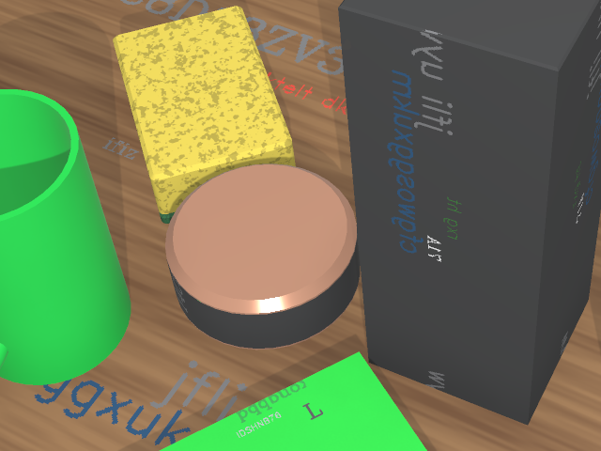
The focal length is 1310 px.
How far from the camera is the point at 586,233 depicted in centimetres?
51.6

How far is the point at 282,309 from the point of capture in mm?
550

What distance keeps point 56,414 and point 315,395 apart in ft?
0.37

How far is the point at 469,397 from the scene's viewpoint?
0.55 meters

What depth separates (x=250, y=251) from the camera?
566 millimetres

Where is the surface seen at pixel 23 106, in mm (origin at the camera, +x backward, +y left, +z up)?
(-539, 114, 49)

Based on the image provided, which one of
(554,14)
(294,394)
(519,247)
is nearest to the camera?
(554,14)

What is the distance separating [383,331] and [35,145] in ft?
0.55

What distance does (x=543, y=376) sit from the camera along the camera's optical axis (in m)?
0.53

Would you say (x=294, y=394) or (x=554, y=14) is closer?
(x=554, y=14)

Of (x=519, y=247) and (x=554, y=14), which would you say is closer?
(x=554, y=14)

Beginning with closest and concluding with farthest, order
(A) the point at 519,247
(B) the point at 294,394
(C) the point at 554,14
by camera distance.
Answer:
(C) the point at 554,14 < (A) the point at 519,247 < (B) the point at 294,394

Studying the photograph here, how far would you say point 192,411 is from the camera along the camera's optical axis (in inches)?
21.99

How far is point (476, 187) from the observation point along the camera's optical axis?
0.44m

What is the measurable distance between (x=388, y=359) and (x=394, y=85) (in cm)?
16.5

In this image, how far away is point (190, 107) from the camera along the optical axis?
0.63 m

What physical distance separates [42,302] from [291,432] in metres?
0.11

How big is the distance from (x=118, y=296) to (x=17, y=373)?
0.179ft

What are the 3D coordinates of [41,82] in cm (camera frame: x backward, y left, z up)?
(-69.8, 13.8, 7.6)

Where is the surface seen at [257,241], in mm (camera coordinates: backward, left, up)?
(-570, 19, -7)

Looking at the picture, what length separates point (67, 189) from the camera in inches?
19.89

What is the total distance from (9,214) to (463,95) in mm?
183
